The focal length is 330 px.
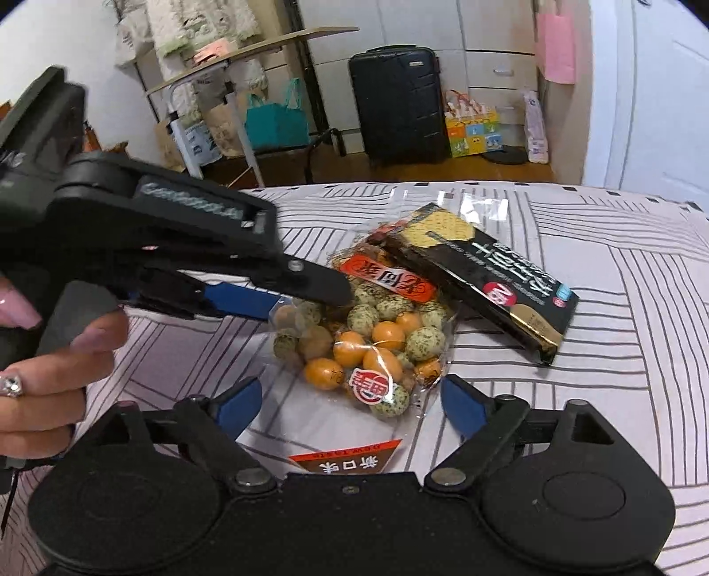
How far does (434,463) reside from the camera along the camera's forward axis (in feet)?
0.439

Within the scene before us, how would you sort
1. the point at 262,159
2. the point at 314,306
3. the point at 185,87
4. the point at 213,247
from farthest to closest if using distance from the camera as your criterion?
1. the point at 262,159
2. the point at 185,87
3. the point at 314,306
4. the point at 213,247

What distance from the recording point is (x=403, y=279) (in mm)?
188

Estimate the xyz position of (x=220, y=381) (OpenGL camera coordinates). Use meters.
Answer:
(-0.082, -0.046, -0.192)

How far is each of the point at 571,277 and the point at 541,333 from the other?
8.4 cm

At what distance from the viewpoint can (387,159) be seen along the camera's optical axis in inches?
54.41

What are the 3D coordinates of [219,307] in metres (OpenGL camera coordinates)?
(-0.080, 0.000, -0.190)

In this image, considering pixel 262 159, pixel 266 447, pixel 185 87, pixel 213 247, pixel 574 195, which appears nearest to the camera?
pixel 213 247

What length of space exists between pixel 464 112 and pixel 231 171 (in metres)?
1.155

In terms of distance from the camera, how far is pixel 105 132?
1183 millimetres

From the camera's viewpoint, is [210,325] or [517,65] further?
[517,65]

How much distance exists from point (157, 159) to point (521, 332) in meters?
2.030

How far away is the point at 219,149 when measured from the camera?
4.576ft

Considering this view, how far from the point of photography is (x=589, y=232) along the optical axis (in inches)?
8.84

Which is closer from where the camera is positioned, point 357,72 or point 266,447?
point 266,447

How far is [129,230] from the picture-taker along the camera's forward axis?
0.303ft

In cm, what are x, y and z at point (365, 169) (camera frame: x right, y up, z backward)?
(6.6, 62.7, -142.2)

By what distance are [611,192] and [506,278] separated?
264 millimetres

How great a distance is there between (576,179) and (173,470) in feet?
4.241

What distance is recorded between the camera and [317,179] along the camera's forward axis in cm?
142.9

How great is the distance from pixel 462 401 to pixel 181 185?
0.417ft

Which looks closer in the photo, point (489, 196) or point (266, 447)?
point (266, 447)

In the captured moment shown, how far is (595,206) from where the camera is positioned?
25.1 cm
